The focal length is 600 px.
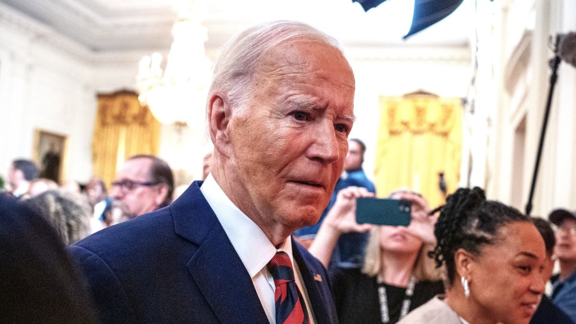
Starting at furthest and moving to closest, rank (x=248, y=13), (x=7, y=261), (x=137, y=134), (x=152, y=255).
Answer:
(x=137, y=134)
(x=248, y=13)
(x=152, y=255)
(x=7, y=261)

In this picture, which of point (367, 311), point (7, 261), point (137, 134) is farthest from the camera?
point (137, 134)

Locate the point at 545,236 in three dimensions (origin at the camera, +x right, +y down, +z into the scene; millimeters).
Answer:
(1466, 424, 3443)

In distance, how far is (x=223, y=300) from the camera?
1.24 m

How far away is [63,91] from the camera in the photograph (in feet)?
47.1

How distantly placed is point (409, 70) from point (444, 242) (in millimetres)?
11050

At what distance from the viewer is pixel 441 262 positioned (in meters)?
2.71

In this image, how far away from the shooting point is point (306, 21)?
1.50 metres

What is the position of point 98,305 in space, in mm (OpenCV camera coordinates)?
(-343, 260, 1093)

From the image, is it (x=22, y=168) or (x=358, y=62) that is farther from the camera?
(x=358, y=62)

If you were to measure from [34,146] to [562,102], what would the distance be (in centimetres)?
1164

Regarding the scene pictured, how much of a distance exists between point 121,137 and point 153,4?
4.00 metres

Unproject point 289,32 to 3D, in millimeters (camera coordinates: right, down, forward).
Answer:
(3, -294, 1377)

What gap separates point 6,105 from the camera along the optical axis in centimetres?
1253

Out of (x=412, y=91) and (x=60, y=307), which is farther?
(x=412, y=91)

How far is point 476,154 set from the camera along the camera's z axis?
22.4 ft

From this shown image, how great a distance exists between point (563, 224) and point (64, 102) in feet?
42.0

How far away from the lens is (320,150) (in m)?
1.30

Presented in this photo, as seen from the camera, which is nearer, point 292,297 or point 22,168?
point 292,297

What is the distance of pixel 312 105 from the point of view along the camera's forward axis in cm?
130

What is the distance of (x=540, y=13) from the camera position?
5.59 meters

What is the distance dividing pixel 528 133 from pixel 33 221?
624 centimetres

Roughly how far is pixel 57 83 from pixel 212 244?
13972 millimetres
